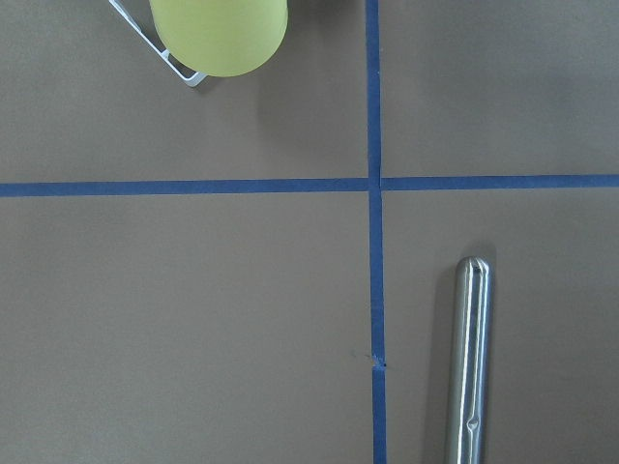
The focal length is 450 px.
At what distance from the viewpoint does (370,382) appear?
33.9 centimetres

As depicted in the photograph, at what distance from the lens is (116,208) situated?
33.1 cm

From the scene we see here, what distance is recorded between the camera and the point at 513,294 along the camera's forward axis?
34.2 centimetres

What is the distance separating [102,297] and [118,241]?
4.3 cm

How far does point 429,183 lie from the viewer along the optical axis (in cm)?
33.9

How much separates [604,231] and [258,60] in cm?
28.8

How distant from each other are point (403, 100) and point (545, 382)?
24.1 centimetres

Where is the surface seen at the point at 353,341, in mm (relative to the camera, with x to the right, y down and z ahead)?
(33, 81, 338)

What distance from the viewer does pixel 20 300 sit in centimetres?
32.9

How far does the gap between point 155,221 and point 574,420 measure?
35.3 cm

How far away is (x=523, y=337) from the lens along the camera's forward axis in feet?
1.125

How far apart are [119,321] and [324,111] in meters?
0.217

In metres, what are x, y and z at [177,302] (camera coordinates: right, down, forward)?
(-0.098, 0.050, 0.333)

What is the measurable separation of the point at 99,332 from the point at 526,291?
1.056ft

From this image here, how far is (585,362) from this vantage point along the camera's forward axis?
13.58 inches

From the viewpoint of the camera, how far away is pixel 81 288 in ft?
1.084

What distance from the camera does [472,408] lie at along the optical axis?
0.331m

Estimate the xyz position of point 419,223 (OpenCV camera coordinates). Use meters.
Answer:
(0.082, -0.008, 0.339)
